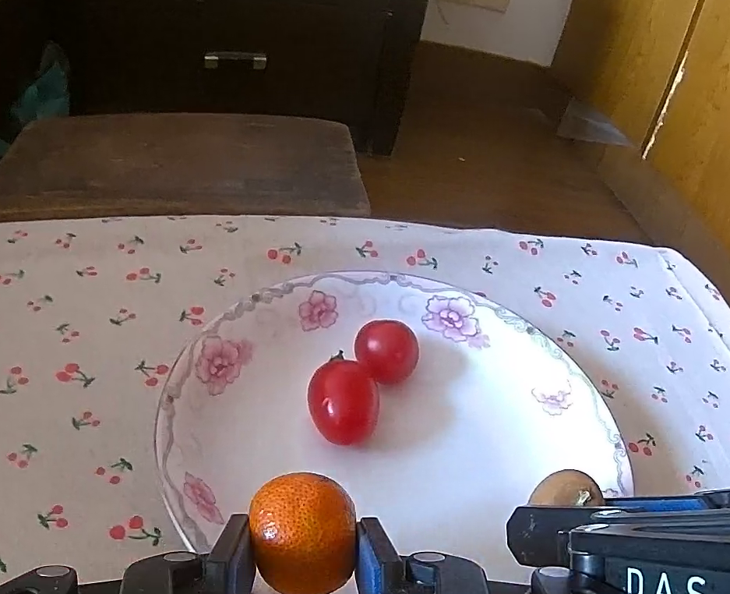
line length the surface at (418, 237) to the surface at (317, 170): 10.4 cm
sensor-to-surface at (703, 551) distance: 7.3 cm
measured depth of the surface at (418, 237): 36.1 cm
